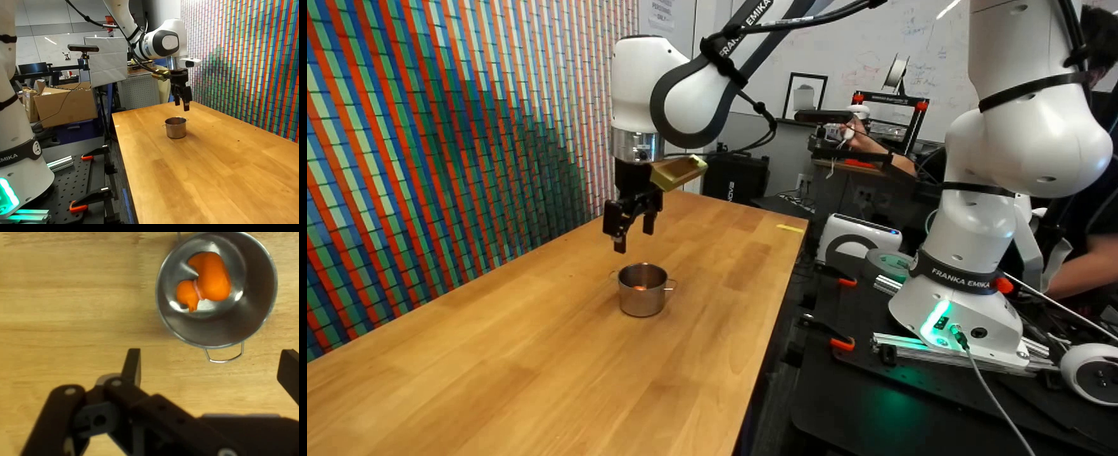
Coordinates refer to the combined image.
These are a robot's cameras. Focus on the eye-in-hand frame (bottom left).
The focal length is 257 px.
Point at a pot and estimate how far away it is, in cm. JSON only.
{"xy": [257, 284], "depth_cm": 23.3}
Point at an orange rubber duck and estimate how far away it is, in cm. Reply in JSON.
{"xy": [214, 278], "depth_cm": 23.0}
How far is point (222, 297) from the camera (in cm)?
23.8
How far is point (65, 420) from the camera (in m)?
0.090
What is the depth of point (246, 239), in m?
0.204
